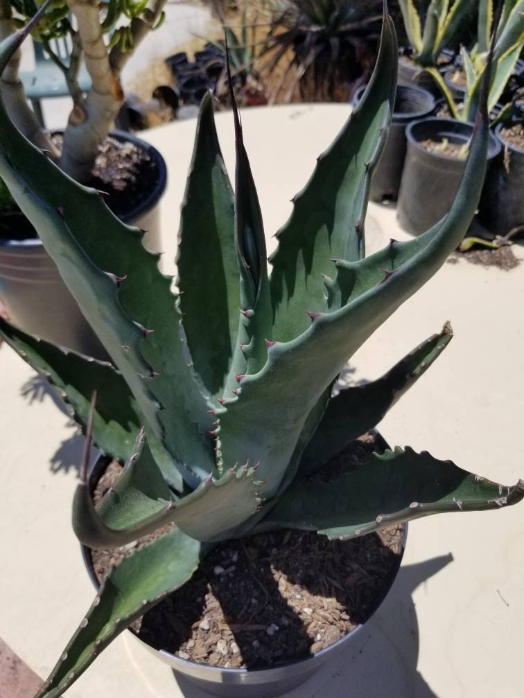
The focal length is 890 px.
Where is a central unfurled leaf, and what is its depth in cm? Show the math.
Location: (334, 203)
Opposite edges: (278, 338), (389, 19)
Size in pixels = sqrt((389 - 278)^2 + (338 - 19)^2) = 338 px
True size: about 28.8 cm
Depth = focal length * true size / size in pixels = 890 * 28.8 / 338 = 75.8 cm
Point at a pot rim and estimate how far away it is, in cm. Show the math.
Location: (240, 673)
Opposite edges: (94, 586), (348, 639)
Size in pixels = sqrt((348 - 94)^2 + (639 - 586)^2) = 259 px
True size: about 22.7 cm
Depth = focal length * true size / size in pixels = 890 * 22.7 / 259 = 78.0 cm
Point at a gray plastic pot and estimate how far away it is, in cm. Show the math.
Location: (432, 173)
Opposite edges: (408, 232), (452, 118)
Size in pixels = sqrt((452 - 408)^2 + (232 - 118)^2) = 122 px
True size: about 21.3 cm
Depth = focal length * true size / size in pixels = 890 * 21.3 / 122 = 155.4 cm
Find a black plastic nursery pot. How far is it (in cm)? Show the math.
Location: (397, 140)
Opposite edges: (378, 199), (414, 88)
Size in pixels = sqrt((414 - 378)^2 + (199 - 88)^2) = 117 px
True size: about 22.2 cm
Depth = focal length * true size / size in pixels = 890 * 22.2 / 117 = 168.9 cm
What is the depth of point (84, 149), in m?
1.11
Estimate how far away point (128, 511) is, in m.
0.65
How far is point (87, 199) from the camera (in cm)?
70.0
